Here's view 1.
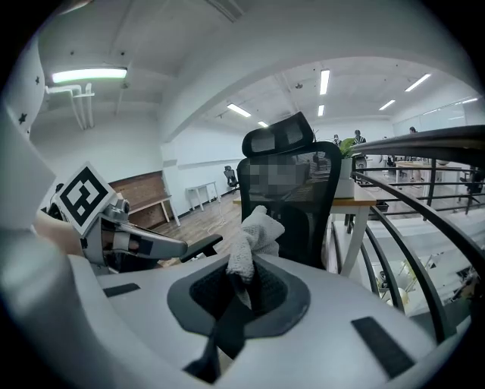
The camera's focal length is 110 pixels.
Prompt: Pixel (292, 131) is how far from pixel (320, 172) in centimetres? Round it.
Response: 20 centimetres.

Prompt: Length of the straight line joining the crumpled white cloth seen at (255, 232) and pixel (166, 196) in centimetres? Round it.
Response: 283 centimetres.

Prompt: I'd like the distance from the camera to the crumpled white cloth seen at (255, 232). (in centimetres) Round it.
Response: 11 centimetres.

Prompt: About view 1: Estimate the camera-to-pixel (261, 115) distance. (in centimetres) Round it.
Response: 446 centimetres.

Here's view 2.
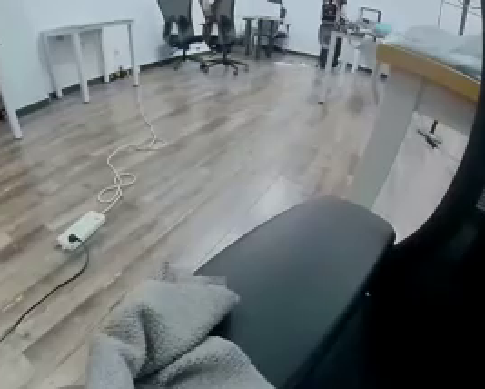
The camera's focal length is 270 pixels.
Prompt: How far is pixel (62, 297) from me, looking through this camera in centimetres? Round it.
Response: 72 centimetres.

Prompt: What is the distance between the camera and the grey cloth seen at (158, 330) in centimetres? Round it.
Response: 10 centimetres.

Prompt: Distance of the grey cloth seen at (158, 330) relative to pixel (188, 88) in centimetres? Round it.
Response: 316 centimetres.

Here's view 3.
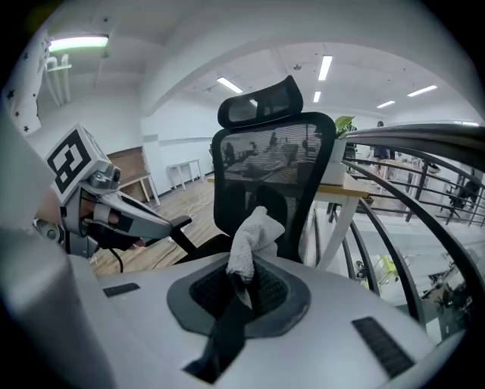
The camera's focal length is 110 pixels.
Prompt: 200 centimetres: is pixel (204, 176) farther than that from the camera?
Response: Yes.

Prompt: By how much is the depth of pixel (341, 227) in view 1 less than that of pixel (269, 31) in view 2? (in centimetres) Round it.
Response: 402 centimetres.

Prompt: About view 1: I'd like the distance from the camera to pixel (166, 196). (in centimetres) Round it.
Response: 232 centimetres.

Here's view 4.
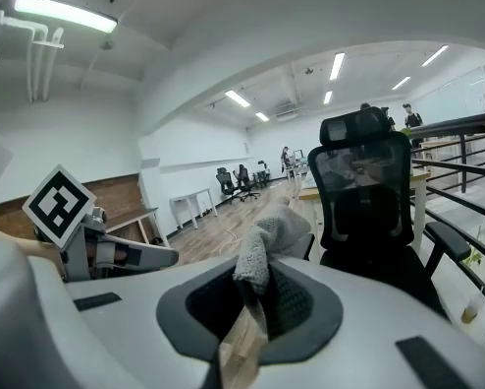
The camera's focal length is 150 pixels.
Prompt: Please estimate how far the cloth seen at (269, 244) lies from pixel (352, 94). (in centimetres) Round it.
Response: 639 centimetres.

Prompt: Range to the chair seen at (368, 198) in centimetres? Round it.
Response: 56 centimetres.

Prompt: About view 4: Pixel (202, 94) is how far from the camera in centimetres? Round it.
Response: 173 centimetres.

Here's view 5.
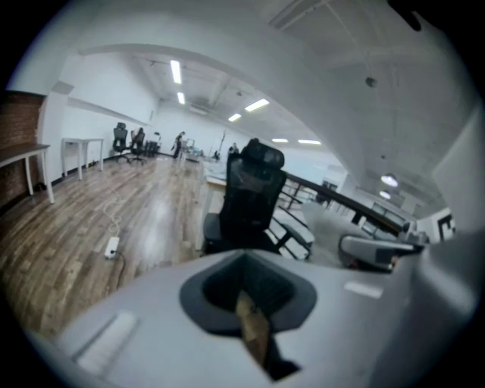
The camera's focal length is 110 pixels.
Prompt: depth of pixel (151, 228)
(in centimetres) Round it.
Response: 105 centimetres.

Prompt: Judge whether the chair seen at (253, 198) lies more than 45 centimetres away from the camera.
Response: Yes.

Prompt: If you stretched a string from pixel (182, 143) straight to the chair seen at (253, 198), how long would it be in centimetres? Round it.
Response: 543 centimetres.

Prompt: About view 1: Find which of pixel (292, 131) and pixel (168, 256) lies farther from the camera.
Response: Pixel (292, 131).

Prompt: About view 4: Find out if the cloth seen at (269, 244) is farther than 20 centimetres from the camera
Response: No.

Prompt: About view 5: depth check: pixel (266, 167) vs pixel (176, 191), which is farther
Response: Pixel (176, 191).

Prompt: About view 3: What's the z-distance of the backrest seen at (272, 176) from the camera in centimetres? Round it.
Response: 38 centimetres.

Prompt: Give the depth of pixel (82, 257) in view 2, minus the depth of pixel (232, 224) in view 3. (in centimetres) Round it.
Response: 35 centimetres.

